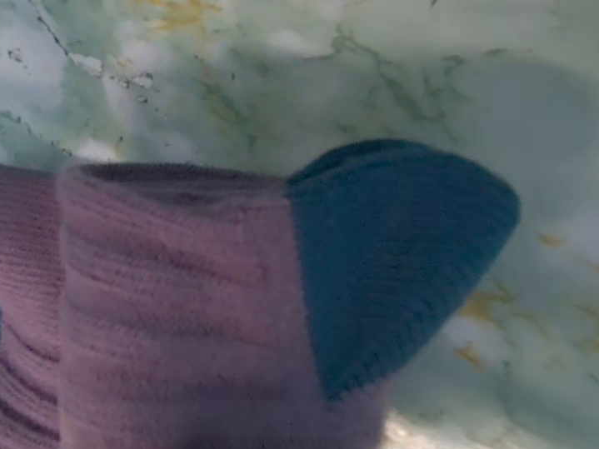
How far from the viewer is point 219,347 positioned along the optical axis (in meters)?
0.100

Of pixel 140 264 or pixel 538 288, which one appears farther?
pixel 538 288

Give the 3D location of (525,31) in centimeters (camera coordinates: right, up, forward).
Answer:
(4.1, 3.5, 11.5)

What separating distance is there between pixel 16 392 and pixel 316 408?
87mm

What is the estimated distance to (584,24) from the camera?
0.369ft

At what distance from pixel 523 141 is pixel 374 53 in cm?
3.3

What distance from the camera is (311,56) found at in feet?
0.405

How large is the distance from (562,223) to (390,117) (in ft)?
0.121

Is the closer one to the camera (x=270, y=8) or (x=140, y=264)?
(x=140, y=264)

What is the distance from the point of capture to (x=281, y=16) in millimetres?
123

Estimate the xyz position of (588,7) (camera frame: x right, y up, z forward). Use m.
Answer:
(0.051, 0.038, 0.112)

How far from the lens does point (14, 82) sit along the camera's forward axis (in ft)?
0.465

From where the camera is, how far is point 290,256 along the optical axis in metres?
0.102

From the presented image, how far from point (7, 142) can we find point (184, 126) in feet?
0.185

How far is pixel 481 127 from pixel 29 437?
0.425 feet

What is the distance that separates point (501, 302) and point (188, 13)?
90mm

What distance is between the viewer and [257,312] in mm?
101

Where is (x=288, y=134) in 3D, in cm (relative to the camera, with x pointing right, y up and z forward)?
(-0.3, 1.9, 12.8)

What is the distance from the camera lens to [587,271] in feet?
0.394

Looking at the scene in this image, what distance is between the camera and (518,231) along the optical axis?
0.398 feet
